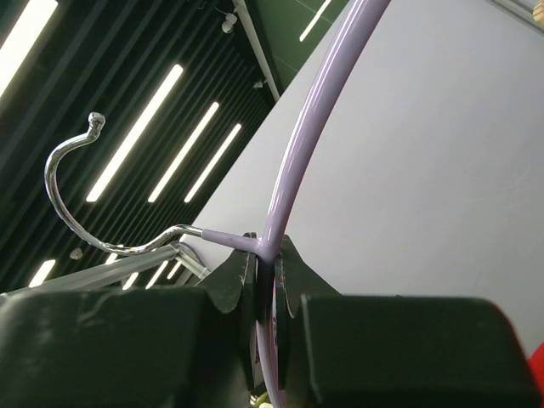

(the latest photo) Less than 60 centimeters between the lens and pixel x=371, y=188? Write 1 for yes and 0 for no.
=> 0
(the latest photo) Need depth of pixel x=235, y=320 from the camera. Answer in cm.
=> 6.3 centimeters
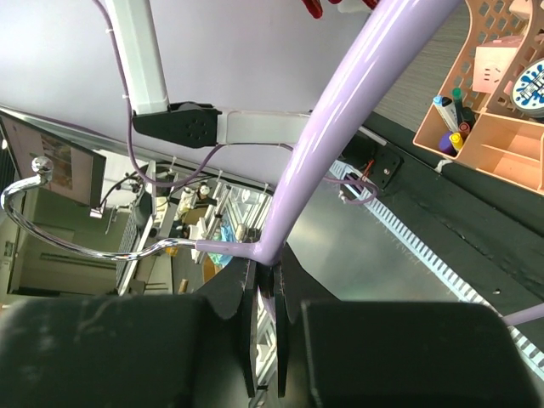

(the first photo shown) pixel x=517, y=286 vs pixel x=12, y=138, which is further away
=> pixel x=12, y=138
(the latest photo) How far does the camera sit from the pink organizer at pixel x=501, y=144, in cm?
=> 43.0 centimeters
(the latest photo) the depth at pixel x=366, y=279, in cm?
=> 62.4 centimeters
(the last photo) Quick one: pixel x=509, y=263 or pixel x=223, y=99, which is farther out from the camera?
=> pixel x=223, y=99
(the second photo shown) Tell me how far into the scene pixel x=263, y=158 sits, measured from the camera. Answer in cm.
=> 97.7 centimeters
